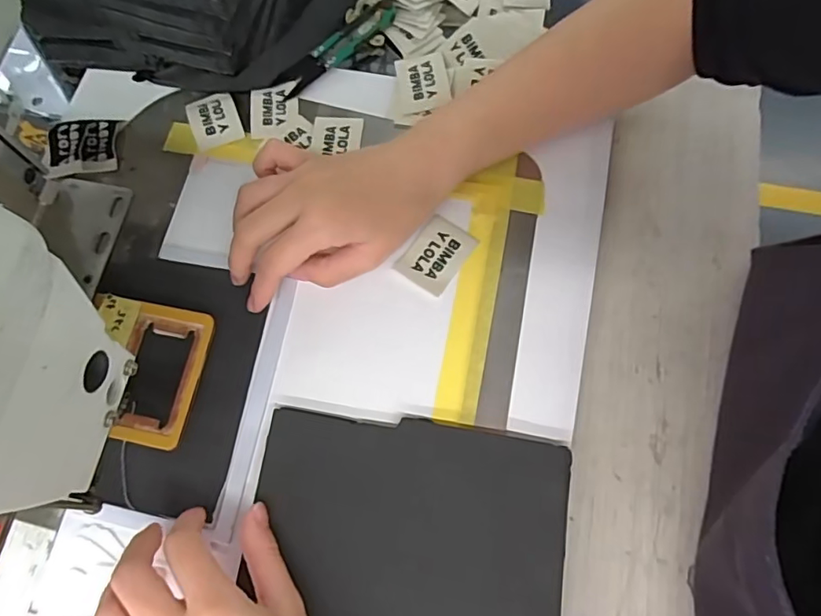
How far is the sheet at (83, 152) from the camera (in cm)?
38.9
